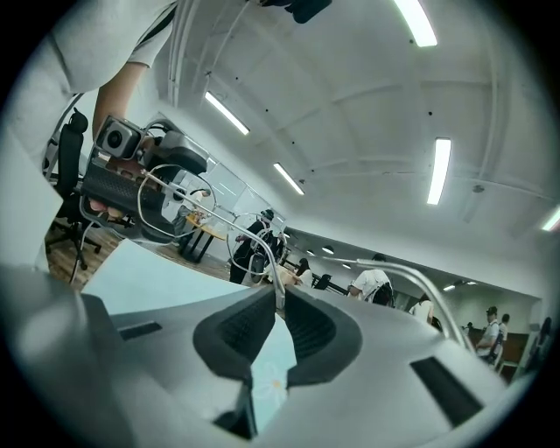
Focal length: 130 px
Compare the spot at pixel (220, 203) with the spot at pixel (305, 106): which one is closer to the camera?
The spot at pixel (305, 106).
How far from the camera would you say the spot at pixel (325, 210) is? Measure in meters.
4.21 m.
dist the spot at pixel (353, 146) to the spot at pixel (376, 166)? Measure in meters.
0.73 m.
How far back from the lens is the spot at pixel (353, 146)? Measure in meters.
2.48 m.
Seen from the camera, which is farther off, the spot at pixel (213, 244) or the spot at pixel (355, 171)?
The spot at pixel (213, 244).
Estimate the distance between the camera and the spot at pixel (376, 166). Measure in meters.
2.51 m.
